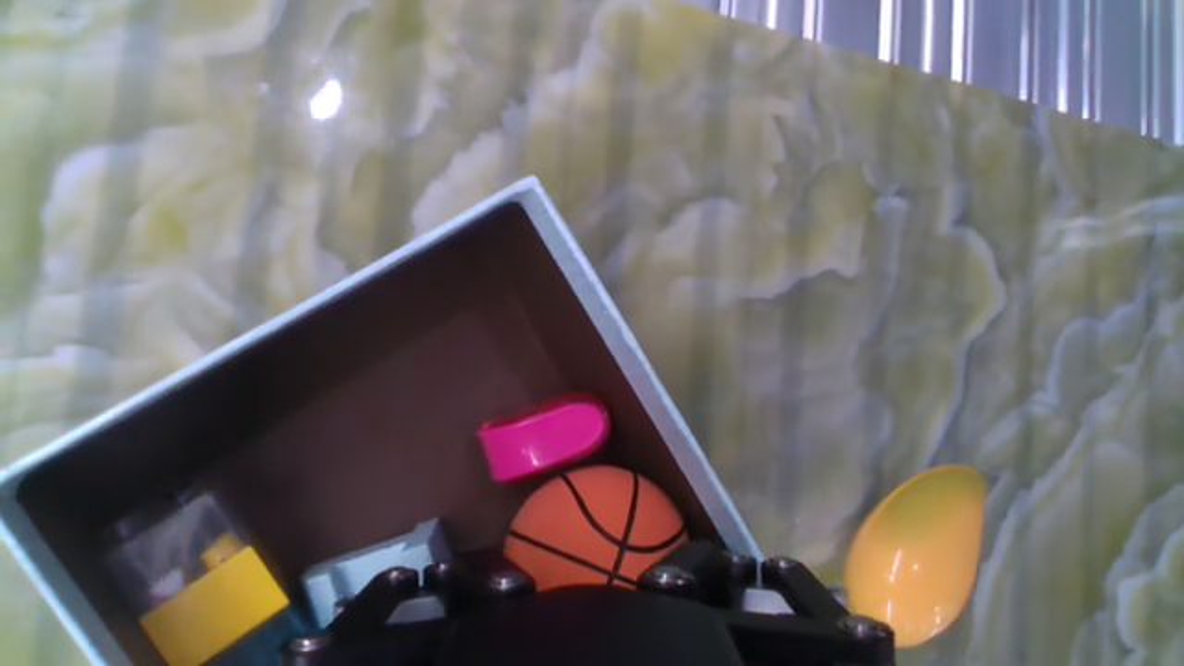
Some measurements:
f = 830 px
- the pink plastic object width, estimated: 1.9 centimeters.
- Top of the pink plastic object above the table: 3.9 centimeters.
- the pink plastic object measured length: 3.9 centimeters.
